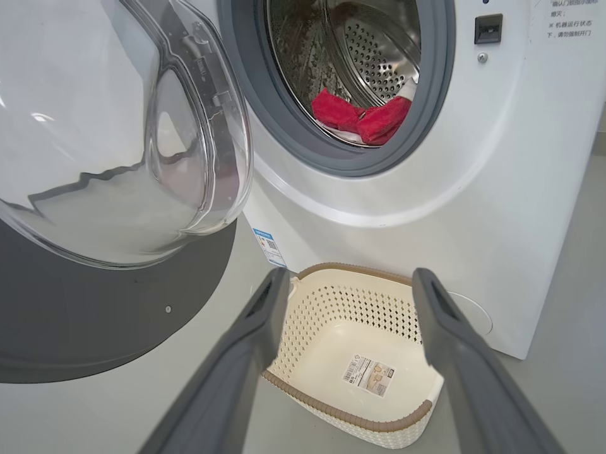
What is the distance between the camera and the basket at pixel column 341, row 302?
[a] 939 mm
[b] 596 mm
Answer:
b
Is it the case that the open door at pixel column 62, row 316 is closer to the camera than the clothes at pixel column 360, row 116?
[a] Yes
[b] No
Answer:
a
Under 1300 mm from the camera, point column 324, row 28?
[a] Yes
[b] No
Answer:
a
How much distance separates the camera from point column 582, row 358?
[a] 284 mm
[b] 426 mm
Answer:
b
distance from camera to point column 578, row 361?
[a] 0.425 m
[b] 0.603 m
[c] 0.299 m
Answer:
a
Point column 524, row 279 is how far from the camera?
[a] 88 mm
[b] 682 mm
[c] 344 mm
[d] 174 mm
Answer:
c
